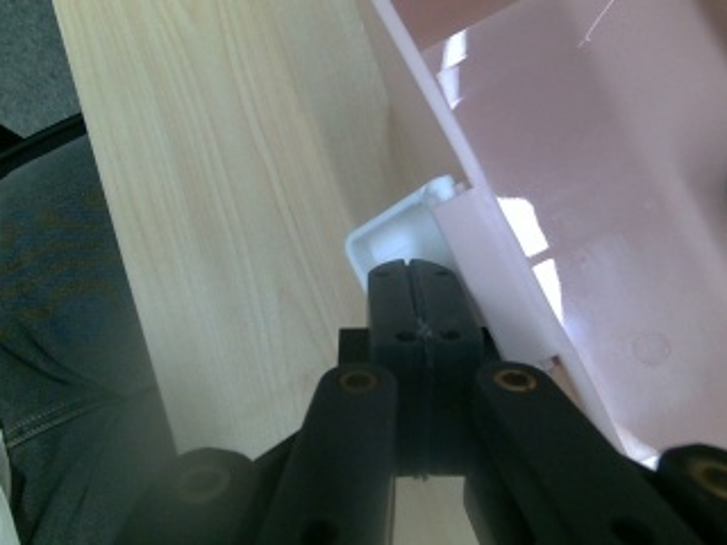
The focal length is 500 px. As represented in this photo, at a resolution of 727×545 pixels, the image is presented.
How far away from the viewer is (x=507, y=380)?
2.97 inches

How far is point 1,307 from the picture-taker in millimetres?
317

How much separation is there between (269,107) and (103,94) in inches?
3.44

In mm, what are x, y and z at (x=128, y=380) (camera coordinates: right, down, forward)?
(-165, 76, 345)

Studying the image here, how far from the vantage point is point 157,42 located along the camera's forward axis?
23.9 centimetres

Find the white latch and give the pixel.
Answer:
[396, 235]

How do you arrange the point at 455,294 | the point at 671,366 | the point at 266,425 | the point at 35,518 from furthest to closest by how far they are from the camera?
the point at 35,518, the point at 266,425, the point at 671,366, the point at 455,294

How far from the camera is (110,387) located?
1.126ft

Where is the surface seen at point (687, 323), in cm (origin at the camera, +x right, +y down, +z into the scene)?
(12.8, 2.0, 19.3)

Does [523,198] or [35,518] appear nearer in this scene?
[523,198]

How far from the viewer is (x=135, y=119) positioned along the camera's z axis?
0.785 ft

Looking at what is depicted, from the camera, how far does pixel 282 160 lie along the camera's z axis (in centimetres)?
22.5

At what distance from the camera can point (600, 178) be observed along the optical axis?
199mm

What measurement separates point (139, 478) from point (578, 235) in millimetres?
300

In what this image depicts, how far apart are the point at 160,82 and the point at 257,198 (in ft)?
0.254

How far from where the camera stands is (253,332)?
0.224 metres

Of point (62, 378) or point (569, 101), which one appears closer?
point (569, 101)

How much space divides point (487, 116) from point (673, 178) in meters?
0.077
